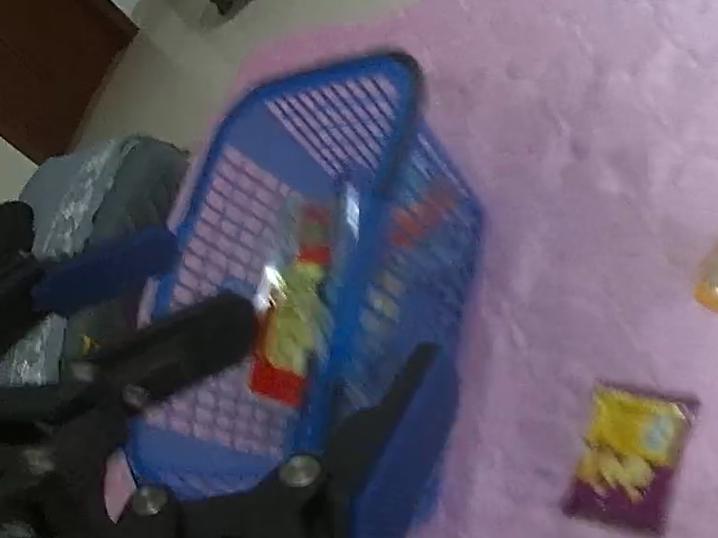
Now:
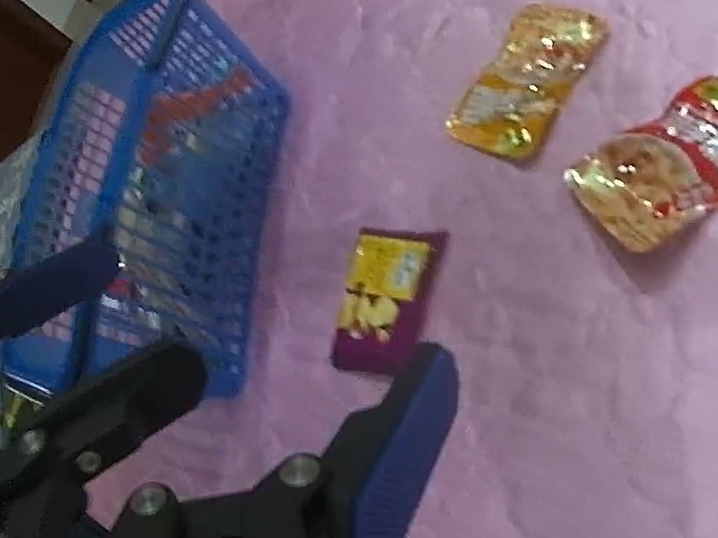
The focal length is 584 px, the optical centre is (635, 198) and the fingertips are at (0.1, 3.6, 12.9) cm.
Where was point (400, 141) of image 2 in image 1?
[635, 293]
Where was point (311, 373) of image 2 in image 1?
[532, 515]
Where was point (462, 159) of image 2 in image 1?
[712, 327]
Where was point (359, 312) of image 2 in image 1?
[603, 467]
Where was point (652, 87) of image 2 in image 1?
out of view
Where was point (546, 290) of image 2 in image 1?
out of view
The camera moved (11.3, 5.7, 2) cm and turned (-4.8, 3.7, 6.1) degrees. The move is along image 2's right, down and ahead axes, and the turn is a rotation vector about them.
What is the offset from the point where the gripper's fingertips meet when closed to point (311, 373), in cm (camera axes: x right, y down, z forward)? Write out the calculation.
Same point in image 1: (532, 515)
Lens distortion: too large to triangulate
Depth: about 25.9 cm
Right of the camera: about -16.7 cm
Down from the camera: about 9.1 cm
Offset = (right, down, depth) - fingertips = (-16.7, 9.1, 25.9) - (0.1, 3.6, 12.9) = (-16.8, 5.5, 13.0) cm
Between the fingers? no
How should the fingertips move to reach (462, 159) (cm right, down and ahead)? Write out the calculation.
Same point in image 1: (712, 327)
Lens distortion: small
Corrected for the turn = (712, 327) rotated by (4.8, -3.7, -6.1) degrees = (684, 269)
Shift in x = 684 - 462 = 222 px
Pixels from centre = 684 - 635 = 49 px
Depth = (focal length * move right - pixels from centre * move ahead) / shift = (584 * 11.3 - 49 * 2) / 222 = (6599.2 - 98) / 222 = 6501.2 / 222 = 29.3 cm
Right of the camera: about -9.0 cm
Down from the camera: about -2.0 cm
Offset = (right, down, depth) - fingertips = (-9.0, -2.0, 29.3) - (0.1, 3.6, 12.9) = (-9.1, -5.6, 16.4) cm
Between the fingers? no
